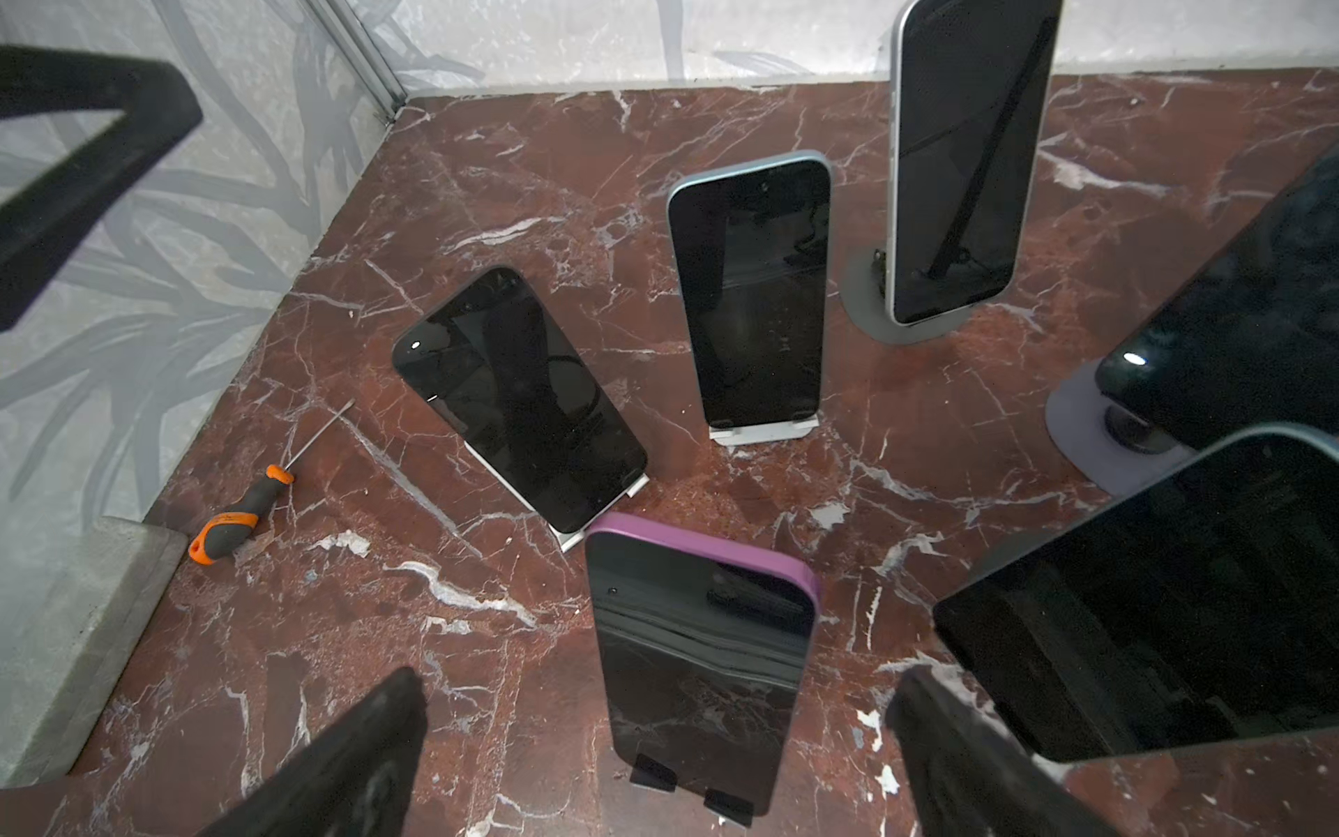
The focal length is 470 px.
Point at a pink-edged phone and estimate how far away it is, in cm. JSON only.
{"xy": [704, 605], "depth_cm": 14.5}
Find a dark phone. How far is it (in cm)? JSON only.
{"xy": [490, 361], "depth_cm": 23.1}
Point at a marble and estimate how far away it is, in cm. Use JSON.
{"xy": [397, 565], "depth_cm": 33.4}
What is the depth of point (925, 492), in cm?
27.6
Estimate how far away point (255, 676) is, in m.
0.325
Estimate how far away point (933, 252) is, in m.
0.255
